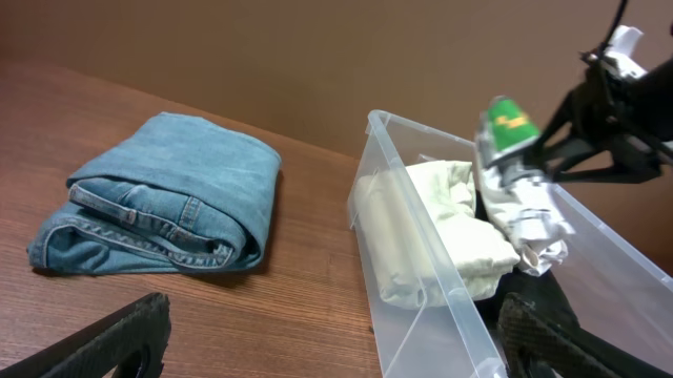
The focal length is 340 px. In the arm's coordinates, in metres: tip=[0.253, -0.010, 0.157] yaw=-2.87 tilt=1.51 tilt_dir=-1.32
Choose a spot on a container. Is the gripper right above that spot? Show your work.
Container: pixel (435, 342)
Where the gripper would land: below the picture
Offset right in the picture ≈ 0.097 m
Offset up in the picture ≈ 0.072 m
Picture right, in the arm's axes = (cos(yaw), sin(yaw)) = (cos(-2.87), sin(-2.87)) = (-0.963, -0.268)
Picture up, in the arm's axes = (-sin(yaw), cos(yaw)) = (0.268, -0.963)
Move = offset right × picture right + offset up × picture up = 0.097 × (-0.963, -0.268) + 0.072 × (0.268, -0.963) = (-0.074, -0.095) m
Target = tip + move = (0.253, -0.010) + (-0.074, -0.095) = (0.179, -0.105) m
Length of the move = √((-0.074)² + (-0.095)²) = 0.120 m
Lined up (within 0.02 m)? 0.120 ≥ 0.02, so no
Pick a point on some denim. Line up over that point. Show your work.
Denim: pixel (164, 213)
Where the gripper would land: below the picture
Offset right in the picture ≈ -0.107 m
Offset up in the picture ≈ 0.167 m
Picture right, in the arm's axes = (cos(yaw), sin(yaw)) = (cos(-2.87), sin(-2.87)) = (-0.963, -0.268)
Picture up, in the arm's axes = (-sin(yaw), cos(yaw)) = (0.268, -0.963)
Move = offset right × picture right + offset up × picture up = -0.107 × (-0.963, -0.268) + 0.167 × (0.268, -0.963) = (0.148, -0.132) m
Target = tip + move = (0.253, -0.010) + (0.148, -0.132) = (0.401, -0.142) m
Length of the move = √(0.148² + (-0.132)²) = 0.198 m
Lined up to begin with (within 0.02 m)? 0.198 ≥ 0.02, so no
